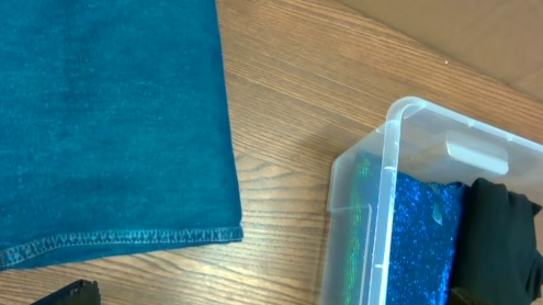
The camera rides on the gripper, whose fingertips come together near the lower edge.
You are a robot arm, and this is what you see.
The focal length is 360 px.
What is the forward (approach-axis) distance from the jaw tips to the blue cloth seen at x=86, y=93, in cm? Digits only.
22.9
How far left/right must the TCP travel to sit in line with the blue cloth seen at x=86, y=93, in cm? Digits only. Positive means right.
-15.5
